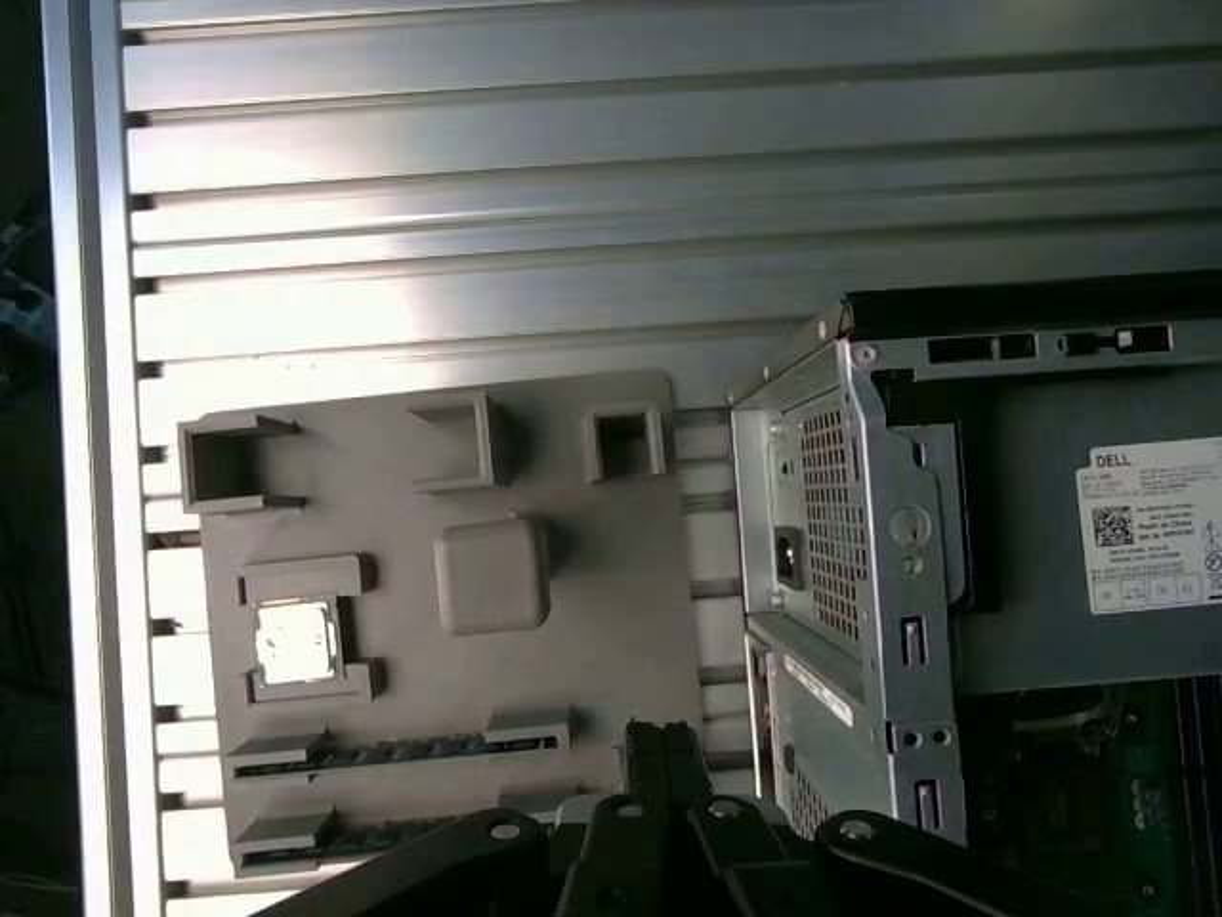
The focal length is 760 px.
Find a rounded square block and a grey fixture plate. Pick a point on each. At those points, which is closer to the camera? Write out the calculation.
Rounded square block: pixel (493, 572), depth ≈ 20.3 cm
Grey fixture plate: pixel (382, 509), depth ≈ 34.2 cm
Compare the depths: 20.3 < 34.2
Answer: rounded square block
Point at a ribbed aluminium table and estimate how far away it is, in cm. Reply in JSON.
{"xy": [573, 193], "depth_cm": 35.6}
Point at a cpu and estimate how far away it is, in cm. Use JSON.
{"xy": [294, 639], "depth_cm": 32.7}
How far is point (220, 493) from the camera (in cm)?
32.2
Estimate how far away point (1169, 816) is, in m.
0.33
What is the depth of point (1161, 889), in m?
0.33
